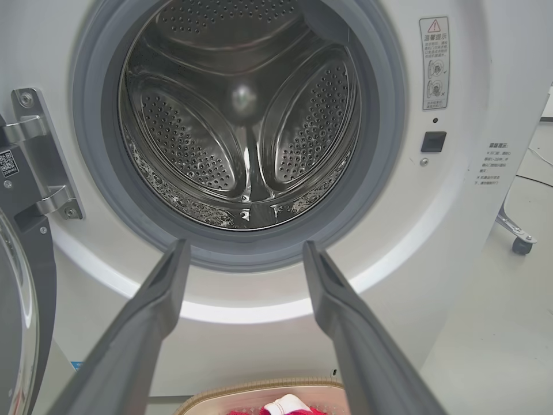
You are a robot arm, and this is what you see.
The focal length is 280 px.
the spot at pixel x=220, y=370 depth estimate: 16.6 inches
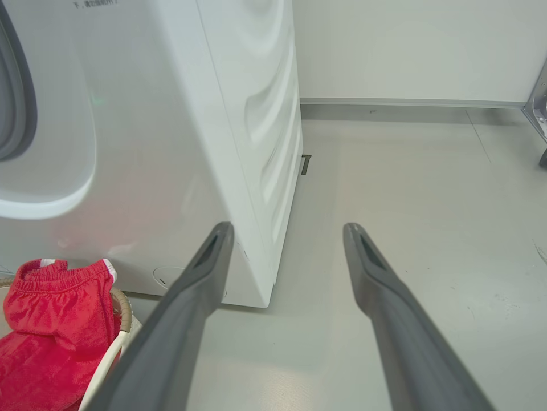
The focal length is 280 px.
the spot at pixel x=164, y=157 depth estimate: 8.6 inches
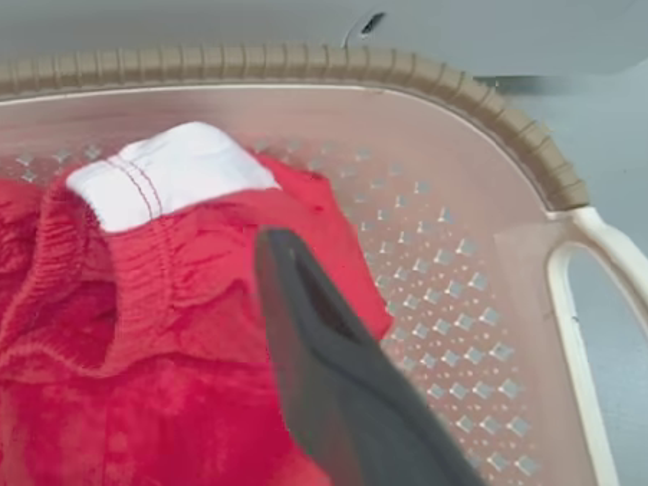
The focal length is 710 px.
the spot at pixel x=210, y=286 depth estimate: 7.1 inches
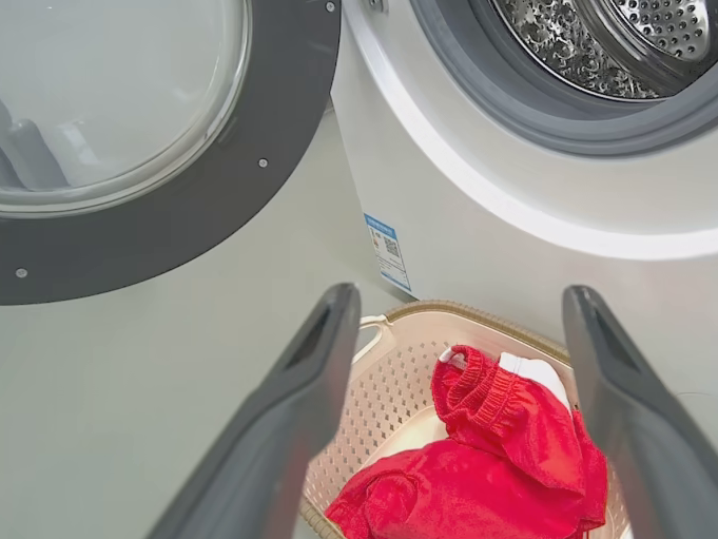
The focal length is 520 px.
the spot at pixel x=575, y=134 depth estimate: 14.1 inches
